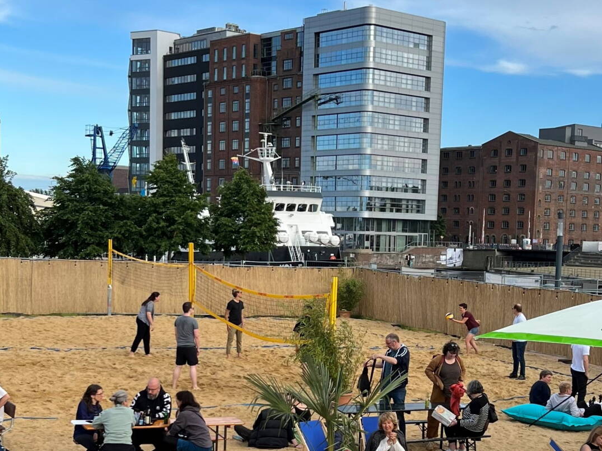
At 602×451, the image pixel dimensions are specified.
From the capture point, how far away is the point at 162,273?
24165 millimetres

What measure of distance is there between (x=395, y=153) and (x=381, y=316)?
162ft

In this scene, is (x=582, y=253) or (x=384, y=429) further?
(x=582, y=253)

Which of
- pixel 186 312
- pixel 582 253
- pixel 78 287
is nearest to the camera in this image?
pixel 186 312

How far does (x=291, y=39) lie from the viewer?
79.5m

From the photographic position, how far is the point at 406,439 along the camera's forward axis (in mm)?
9456

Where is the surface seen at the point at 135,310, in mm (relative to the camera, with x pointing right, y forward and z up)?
(-5437, 23507, -2808)

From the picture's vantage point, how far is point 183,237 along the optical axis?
34.8 m

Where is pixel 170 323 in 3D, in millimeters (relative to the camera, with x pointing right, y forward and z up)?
(-3811, 20904, -2881)

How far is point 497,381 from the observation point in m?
14.6

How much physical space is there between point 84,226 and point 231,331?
17.6 meters

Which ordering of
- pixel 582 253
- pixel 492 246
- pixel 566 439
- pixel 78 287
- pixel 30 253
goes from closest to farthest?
pixel 566 439
pixel 78 287
pixel 30 253
pixel 582 253
pixel 492 246

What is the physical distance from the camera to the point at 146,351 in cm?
1560

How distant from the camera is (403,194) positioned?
7311cm

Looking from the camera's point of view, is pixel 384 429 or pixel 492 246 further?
pixel 492 246

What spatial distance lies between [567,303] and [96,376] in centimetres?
1126

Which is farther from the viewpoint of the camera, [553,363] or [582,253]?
[582,253]

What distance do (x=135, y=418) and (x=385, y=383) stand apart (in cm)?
297

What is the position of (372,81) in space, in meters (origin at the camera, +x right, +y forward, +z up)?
(7.00, 68.91, 13.98)

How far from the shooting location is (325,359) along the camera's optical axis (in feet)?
29.6

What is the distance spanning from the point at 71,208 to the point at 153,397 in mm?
24892

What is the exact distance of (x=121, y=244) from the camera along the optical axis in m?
34.0

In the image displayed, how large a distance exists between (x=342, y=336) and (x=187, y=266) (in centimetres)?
1409
